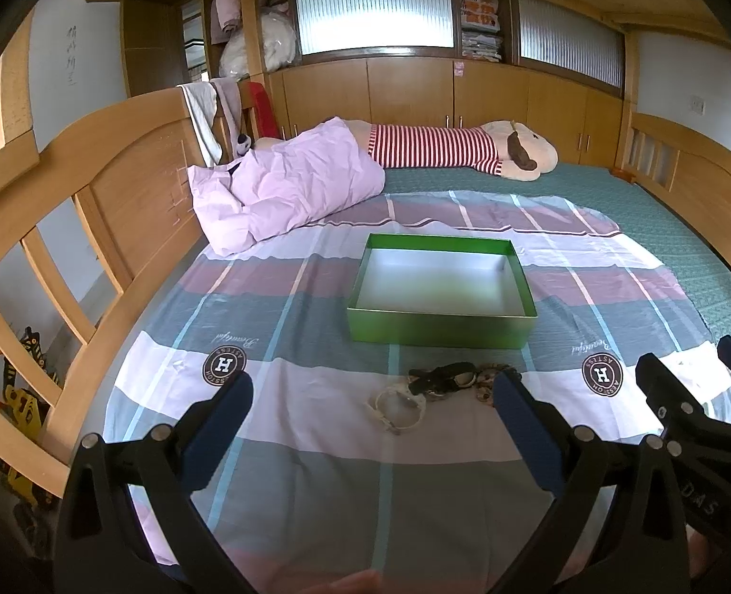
> What's the z-distance of pixel <585, 398> from the camera in mm? Return JSON.
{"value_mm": 322}
> Which one is closer to the lens, pixel <445, 143> or pixel <207, 99>, in this image? Return JSON.
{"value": "pixel <207, 99>"}
> Kindly provide the distance between pixel <566, 434> and pixel <562, 407>. (in mm) Return JSON.
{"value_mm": 357}
> So how far away from us is pixel <562, 407> in this picture in mm? Return JSON.
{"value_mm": 322}
> Please report how much more distance separates the camera from pixel <398, 197> than from pixel <267, 499>. (in mm) Return JSON.
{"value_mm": 567}
